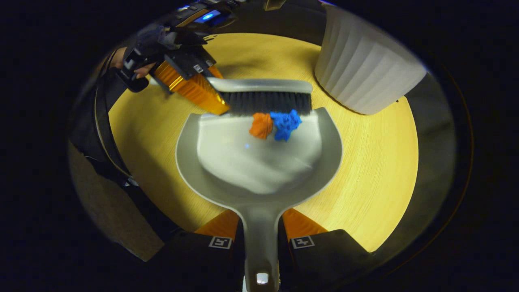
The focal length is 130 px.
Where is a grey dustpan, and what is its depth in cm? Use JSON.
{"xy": [259, 162], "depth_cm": 17.6}
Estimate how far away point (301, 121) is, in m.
0.186
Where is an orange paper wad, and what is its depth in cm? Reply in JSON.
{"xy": [261, 125], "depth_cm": 18.1}
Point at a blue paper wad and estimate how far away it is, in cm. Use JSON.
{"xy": [286, 123], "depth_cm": 18.0}
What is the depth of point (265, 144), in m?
0.184
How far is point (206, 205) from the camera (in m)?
0.176
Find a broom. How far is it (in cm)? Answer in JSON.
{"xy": [263, 91], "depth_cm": 16.7}
